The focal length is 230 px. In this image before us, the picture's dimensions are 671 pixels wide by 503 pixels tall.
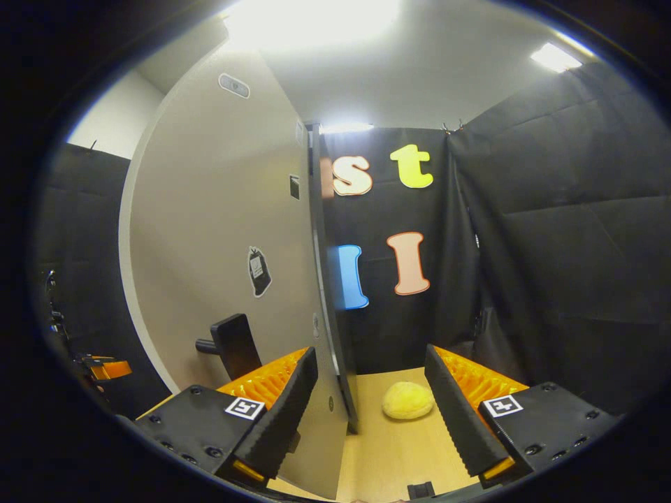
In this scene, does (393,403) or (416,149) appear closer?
(393,403)

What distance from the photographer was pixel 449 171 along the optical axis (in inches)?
40.00

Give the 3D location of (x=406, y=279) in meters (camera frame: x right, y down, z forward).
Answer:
(0.320, 0.143, 0.971)

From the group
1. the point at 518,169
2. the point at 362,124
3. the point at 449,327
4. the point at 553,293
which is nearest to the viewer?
the point at 553,293

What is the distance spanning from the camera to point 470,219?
0.916 meters

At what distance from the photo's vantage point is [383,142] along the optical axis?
1.045 metres

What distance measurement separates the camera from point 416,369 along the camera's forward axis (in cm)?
82.0

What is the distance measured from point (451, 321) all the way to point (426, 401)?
51.8 centimetres

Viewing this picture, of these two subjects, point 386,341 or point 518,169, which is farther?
point 386,341

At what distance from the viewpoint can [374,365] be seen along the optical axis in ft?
3.019

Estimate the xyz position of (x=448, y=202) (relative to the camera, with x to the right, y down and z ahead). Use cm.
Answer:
(56.0, -28.9, 100.1)

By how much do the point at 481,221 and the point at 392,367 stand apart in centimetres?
88.9

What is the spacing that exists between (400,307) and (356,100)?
54.55 inches

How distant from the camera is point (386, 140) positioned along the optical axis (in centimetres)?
104.7

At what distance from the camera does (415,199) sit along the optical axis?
1.011 m

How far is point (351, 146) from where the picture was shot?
1.022 metres

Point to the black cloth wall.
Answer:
(578, 265)

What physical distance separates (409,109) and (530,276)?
1238 mm
